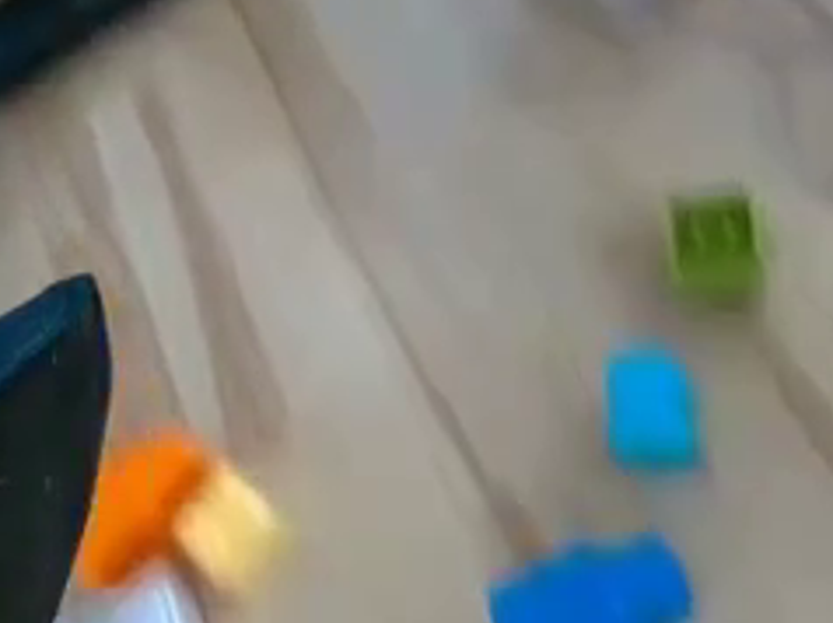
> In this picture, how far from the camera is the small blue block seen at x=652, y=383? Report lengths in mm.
375mm or so.
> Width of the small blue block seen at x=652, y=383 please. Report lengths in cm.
Just about 3.0cm.
